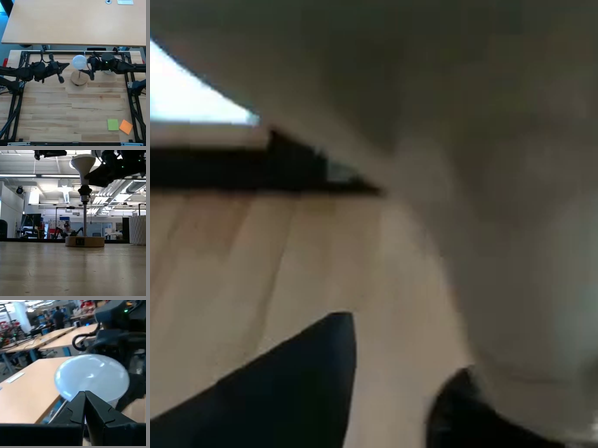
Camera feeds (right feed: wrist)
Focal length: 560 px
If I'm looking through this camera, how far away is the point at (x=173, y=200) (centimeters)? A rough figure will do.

60 cm

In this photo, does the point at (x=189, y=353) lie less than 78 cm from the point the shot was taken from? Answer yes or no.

Yes

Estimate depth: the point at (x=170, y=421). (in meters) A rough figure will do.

0.07 m

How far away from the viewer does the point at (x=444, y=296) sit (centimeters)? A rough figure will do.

48 cm

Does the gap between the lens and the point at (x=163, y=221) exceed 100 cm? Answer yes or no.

No

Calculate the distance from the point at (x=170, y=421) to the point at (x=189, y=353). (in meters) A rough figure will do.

0.38 m

